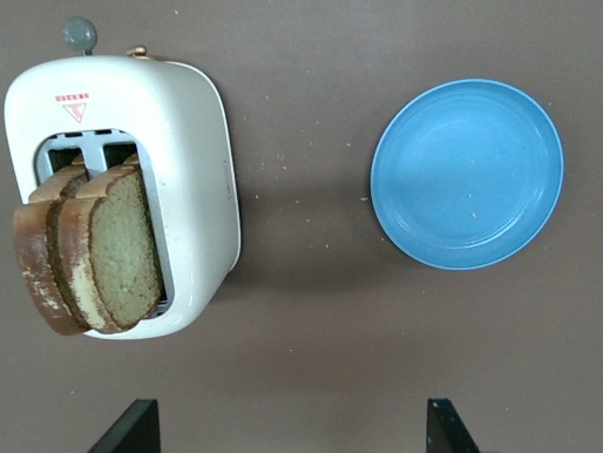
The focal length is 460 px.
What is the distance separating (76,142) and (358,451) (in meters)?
0.500

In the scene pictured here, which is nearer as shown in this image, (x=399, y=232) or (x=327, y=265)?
(x=399, y=232)

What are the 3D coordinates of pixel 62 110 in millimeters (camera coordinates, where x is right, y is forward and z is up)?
(-168, 328, 81)

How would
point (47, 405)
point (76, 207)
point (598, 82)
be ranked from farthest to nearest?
point (47, 405) > point (598, 82) > point (76, 207)

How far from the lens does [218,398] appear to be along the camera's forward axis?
0.580 m

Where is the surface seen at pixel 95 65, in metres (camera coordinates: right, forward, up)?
(-0.143, 0.324, 0.112)

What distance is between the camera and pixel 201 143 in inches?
14.93

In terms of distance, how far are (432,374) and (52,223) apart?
0.453 metres

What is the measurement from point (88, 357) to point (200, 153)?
0.350 m

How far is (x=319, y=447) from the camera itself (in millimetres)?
593

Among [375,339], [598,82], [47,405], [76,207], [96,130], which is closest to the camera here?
[76,207]

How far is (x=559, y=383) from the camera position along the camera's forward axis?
1.793ft

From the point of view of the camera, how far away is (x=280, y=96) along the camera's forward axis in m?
0.473

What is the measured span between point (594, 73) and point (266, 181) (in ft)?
1.164

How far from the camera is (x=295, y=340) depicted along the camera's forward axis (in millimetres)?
550

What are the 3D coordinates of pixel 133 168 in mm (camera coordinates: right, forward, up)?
(-123, 341, 43)

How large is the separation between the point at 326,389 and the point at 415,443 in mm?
144

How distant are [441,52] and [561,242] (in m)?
0.250

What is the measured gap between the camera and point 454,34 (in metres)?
0.447

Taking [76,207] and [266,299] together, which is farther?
[266,299]

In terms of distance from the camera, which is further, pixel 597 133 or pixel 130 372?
pixel 130 372

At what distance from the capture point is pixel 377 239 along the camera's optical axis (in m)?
0.509

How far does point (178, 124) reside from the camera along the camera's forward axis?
0.341 metres
